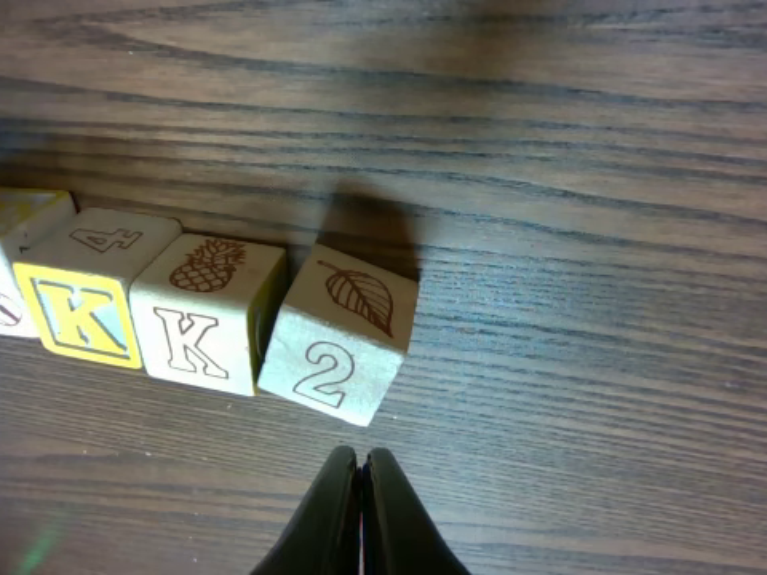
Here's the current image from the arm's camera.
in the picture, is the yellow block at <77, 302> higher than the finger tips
yes
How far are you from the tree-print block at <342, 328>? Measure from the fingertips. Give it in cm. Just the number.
3.3
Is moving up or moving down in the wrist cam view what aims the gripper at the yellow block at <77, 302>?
up
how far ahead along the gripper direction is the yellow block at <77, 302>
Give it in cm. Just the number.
4.1
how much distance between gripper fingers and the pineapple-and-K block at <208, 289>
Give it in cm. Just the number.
5.6
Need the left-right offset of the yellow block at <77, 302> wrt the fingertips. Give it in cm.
6.9 left
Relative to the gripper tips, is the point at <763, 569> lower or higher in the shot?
lower
